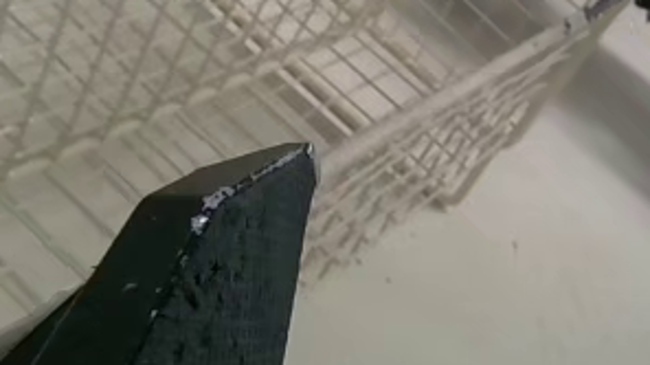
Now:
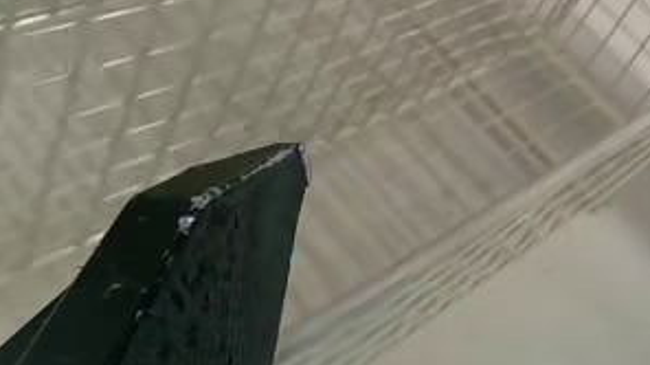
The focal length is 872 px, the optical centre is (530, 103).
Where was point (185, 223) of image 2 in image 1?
on the gripper
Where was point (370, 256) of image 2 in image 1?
hidden
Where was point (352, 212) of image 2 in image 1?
hidden
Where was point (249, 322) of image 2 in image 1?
on the gripper
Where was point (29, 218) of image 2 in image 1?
out of view
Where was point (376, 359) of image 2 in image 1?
out of view
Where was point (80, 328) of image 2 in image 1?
on the gripper
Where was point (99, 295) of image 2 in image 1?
on the gripper
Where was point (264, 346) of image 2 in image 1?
on the gripper
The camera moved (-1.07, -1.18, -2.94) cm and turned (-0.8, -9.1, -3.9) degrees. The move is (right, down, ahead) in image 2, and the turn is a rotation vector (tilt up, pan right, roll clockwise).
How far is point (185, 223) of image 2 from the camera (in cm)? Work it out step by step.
Same point in image 1: it moves with the camera, so can't triangulate
Estimated depth ≈ 7.2 cm
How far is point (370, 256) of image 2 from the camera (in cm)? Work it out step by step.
Same point in image 1: hidden, so can't triangulate
Estimated depth ≈ 24.9 cm
